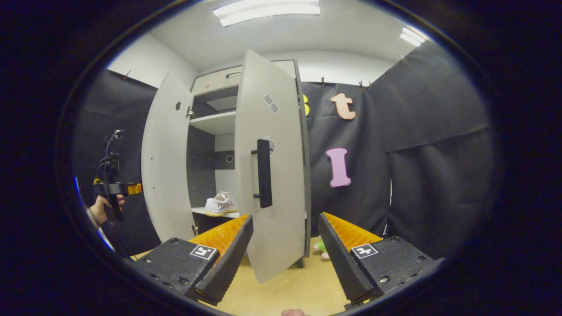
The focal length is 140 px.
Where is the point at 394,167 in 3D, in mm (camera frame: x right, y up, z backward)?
(909, -55, -870)

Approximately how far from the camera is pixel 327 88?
1114 millimetres

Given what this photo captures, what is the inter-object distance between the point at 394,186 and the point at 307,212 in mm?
917

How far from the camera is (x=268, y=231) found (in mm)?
317

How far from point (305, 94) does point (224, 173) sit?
994mm

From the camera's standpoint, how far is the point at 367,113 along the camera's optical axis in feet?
3.349

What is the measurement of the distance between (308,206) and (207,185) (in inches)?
21.14

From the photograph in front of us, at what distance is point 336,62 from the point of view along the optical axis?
1.168m

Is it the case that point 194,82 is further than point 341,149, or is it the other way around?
point 341,149

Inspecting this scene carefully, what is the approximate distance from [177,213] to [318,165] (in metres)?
0.972

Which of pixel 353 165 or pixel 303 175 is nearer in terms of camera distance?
pixel 303 175

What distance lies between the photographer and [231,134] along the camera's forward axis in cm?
79.2

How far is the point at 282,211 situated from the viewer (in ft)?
1.222

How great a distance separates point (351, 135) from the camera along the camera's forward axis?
1.037 metres

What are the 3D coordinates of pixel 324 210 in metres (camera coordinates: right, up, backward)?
(0.334, -0.439, -1.005)

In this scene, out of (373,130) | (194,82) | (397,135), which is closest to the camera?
(194,82)

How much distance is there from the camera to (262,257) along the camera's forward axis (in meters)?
0.284

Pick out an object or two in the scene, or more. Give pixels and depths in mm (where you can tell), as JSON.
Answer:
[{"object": "white shoe", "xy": [221, 205], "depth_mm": 450}, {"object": "small green toy", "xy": [322, 249]}]
